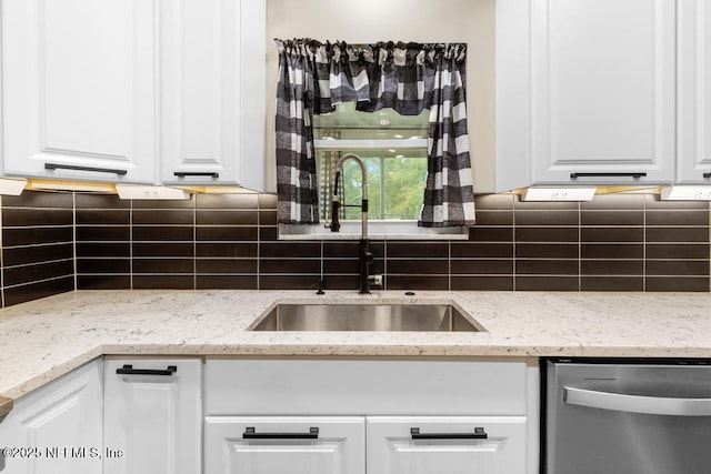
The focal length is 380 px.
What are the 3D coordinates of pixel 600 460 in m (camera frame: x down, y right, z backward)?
(0.61, 0.67, -1.04)

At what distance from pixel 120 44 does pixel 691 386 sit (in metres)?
2.05

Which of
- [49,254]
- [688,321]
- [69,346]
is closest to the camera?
[69,346]

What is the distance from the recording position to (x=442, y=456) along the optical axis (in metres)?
1.07

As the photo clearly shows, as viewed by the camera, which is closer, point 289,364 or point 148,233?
point 289,364

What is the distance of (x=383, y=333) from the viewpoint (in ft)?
3.80

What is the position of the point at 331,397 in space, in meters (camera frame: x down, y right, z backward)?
(0.46, -0.07, -1.08)

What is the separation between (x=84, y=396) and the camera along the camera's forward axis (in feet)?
3.28

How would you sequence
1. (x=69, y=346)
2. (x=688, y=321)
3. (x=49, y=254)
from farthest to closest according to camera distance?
1. (x=49, y=254)
2. (x=688, y=321)
3. (x=69, y=346)

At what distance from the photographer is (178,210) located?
5.92 ft

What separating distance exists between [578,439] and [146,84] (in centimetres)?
179

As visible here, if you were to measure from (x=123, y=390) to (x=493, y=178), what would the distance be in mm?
1631

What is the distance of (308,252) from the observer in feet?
5.96

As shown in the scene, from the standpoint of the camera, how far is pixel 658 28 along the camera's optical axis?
4.52ft

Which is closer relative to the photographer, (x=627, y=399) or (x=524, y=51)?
(x=627, y=399)

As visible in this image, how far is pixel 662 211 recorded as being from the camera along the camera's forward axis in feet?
5.78

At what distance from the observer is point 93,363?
1037 mm

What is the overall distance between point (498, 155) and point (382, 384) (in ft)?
3.82

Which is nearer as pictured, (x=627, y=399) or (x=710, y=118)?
(x=627, y=399)

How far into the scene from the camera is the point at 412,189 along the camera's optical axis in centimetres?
190

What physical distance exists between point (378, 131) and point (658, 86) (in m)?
1.11

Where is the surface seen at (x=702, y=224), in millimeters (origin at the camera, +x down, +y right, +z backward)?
(-56, 1604, -1757)

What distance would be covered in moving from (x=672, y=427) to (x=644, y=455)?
107mm
